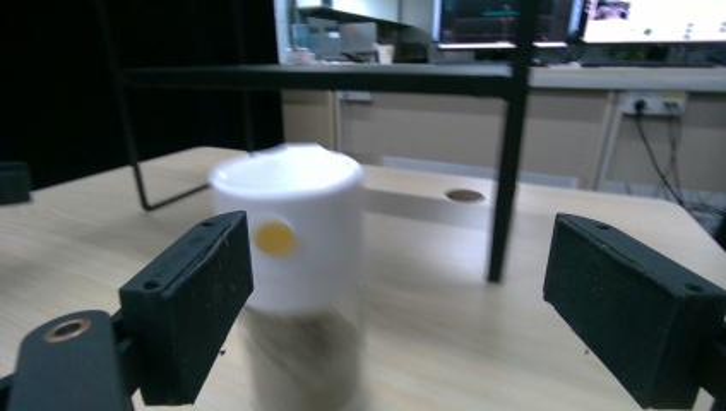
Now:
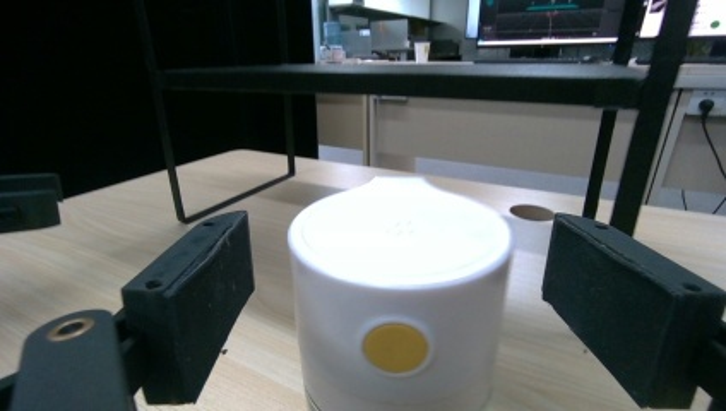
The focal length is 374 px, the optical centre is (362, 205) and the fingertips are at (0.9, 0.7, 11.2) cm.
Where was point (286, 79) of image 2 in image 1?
[240, 77]
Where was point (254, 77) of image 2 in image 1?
[214, 74]
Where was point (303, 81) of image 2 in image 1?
[255, 78]
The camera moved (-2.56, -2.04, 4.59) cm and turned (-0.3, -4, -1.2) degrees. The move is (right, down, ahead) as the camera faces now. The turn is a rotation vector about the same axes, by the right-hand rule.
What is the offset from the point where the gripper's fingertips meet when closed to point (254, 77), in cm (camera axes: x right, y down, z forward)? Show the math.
Match in image 1: (214, 74)
Lens distortion: small
With the camera's turn undone = (214, 74) rotated by (0.3, 4, 1.2) degrees = (246, 72)
Shift in x = 246 - 254 = -8 px, too small to triangulate
Estimated depth ≈ 29.3 cm
Right of the camera = (x - centre x) · depth / focal length = (254 - 362) · 29.3 / 374 = -8.5 cm
Down from the camera = (y - centre y) · depth / focal length = (77 - 205) · 29.3 / 374 = -10.0 cm
Offset = (right, down, depth) - fingertips = (-8.5, -10.0, 29.3) - (0.9, 0.7, 11.2) = (-9.4, -10.7, 18.1) cm
Between the fingers? no
